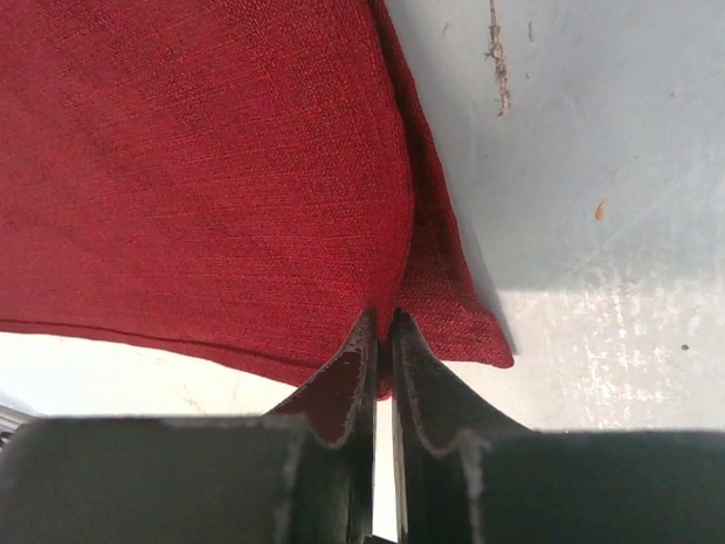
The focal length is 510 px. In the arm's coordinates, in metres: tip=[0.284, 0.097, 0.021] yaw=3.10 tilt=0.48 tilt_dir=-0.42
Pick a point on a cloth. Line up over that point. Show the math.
Cloth: pixel (168, 186)
Where the gripper would land: (402, 294)
Error right in the picture ≈ -0.087 m
Error up in the picture ≈ 0.017 m
Picture right, in the arm's axes = (cos(yaw), sin(yaw)) = (cos(3.10), sin(3.10)) = (-0.999, 0.042)
Picture up, in the arm's axes = (-sin(yaw), cos(yaw)) = (-0.042, -0.999)
Move = error right · picture right + error up · picture up = -0.087 · (-0.999, 0.042) + 0.017 · (-0.042, -0.999) = (0.086, -0.021) m
New position = tip + move = (0.284, 0.097) + (0.086, -0.021) = (0.370, 0.076) m
Distance to move = √(0.086² + (-0.021)²) = 0.089 m
Lined up to begin with (within 0.02 m)? 0.089 ≥ 0.02, so no
